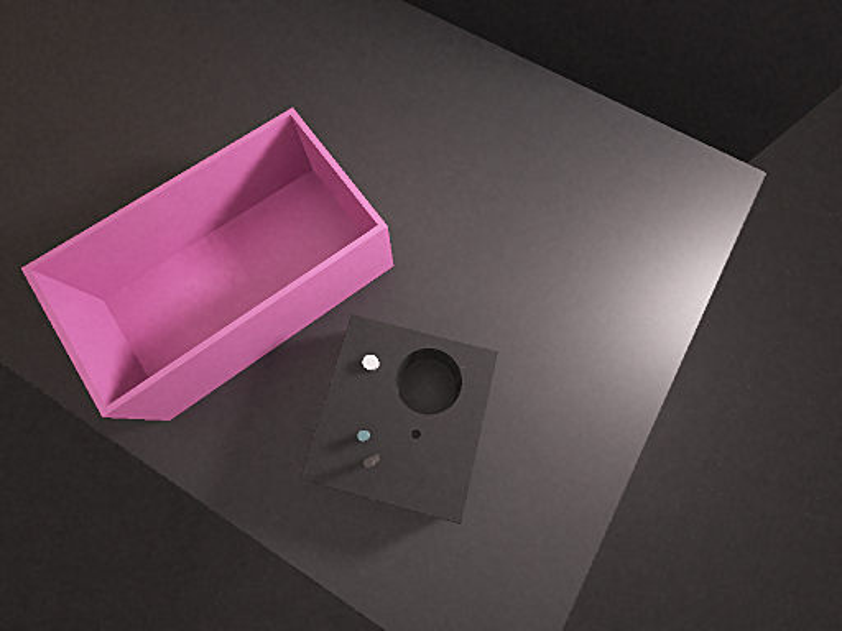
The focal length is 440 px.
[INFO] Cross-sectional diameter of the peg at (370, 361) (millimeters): 12 millimetres
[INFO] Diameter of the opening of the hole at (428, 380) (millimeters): 55 millimetres
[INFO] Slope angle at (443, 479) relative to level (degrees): 0 degrees
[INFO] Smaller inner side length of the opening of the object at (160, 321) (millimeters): 133 millimetres
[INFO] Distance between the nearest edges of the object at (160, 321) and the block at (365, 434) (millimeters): 34 millimetres
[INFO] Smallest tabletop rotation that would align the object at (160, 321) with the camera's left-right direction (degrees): 37 degrees
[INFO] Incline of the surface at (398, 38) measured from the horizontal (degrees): 0 degrees
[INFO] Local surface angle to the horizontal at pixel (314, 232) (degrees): 0 degrees
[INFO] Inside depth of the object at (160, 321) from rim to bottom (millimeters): 82 millimetres
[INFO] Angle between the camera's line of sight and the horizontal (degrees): 75 degrees
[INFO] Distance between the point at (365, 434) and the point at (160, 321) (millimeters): 243 millimetres
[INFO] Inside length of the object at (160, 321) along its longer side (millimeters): 244 millimetres
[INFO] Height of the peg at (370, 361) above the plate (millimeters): 9 millimetres
